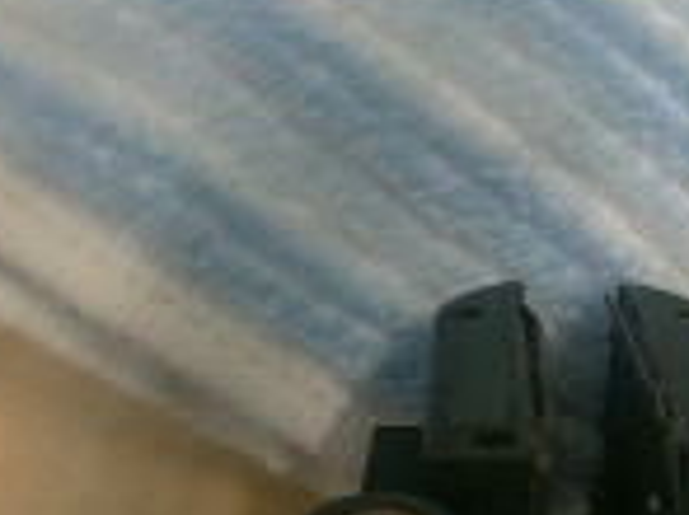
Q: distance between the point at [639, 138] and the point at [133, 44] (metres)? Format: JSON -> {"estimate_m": 0.062}
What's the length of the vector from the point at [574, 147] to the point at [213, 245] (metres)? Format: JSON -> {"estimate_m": 0.044}
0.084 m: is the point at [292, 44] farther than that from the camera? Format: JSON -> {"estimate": true}
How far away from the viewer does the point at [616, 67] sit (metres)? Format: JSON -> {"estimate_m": 0.121}
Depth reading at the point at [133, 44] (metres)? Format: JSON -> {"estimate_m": 0.130}
